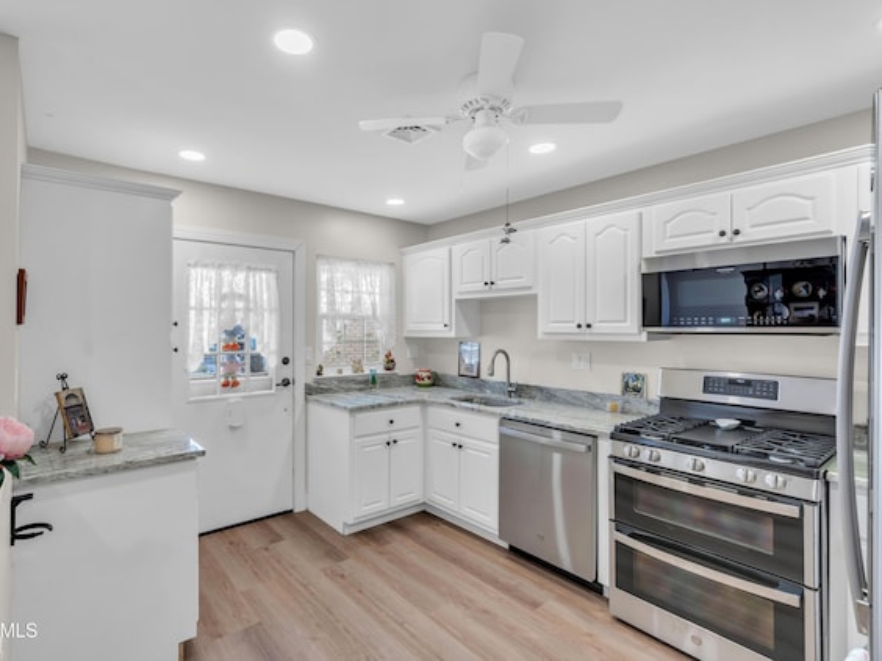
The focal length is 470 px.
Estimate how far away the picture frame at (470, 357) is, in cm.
416.4
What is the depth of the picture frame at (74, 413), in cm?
211.9
